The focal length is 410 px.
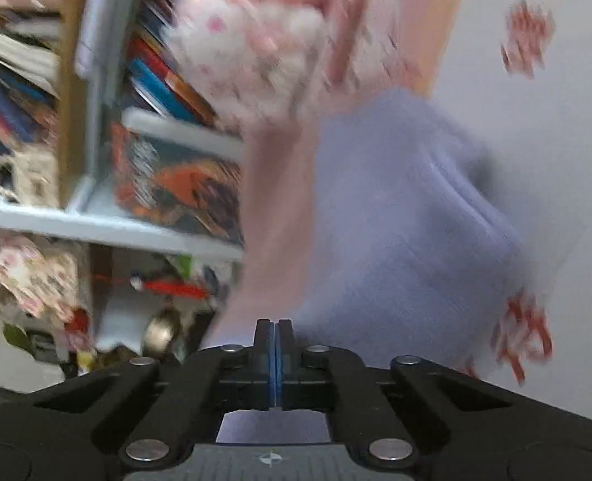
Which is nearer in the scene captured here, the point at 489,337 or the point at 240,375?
the point at 240,375

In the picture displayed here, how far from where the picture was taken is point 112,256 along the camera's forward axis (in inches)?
41.33

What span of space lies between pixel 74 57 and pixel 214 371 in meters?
0.581

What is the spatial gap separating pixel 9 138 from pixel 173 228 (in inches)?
13.32

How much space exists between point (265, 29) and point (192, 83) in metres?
0.130

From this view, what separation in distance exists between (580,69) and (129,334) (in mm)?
1057

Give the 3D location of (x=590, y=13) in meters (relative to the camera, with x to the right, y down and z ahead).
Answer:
(0.103, -0.076, 0.099)

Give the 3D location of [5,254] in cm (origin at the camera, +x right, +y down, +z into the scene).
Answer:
(-55.4, 2.9, 65.2)

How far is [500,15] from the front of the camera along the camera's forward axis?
0.148 meters

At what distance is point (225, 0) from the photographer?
396 mm

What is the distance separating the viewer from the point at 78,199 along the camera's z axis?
0.659m

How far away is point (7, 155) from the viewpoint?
57.2cm

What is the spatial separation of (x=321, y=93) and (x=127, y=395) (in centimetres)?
37.9

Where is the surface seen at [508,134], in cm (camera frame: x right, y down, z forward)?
(8.5, -4.1, 14.6)

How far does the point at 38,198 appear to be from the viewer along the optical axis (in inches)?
23.71

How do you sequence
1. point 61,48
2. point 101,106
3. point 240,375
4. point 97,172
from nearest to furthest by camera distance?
point 240,375 < point 61,48 < point 101,106 < point 97,172

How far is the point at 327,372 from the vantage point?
9.3cm

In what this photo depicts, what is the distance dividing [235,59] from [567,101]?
0.399 m

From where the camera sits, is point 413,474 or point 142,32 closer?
point 413,474

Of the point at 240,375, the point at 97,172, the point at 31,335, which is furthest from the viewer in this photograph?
the point at 31,335

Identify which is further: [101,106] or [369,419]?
[101,106]

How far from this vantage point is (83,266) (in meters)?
0.728

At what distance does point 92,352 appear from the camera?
0.942 m
